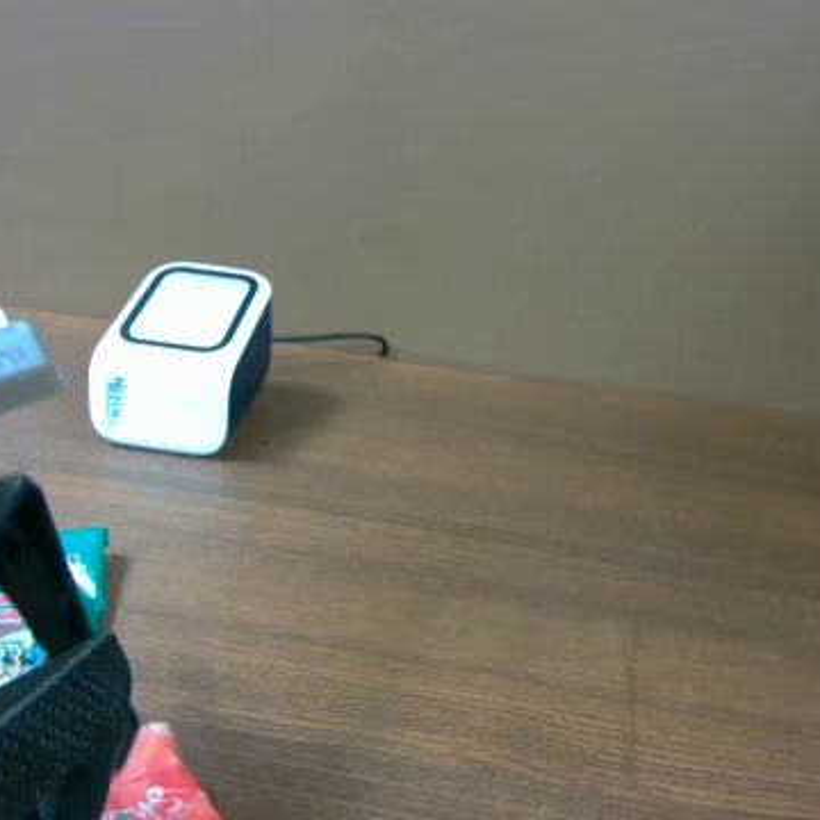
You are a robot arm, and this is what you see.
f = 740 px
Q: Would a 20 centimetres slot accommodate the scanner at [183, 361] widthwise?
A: yes
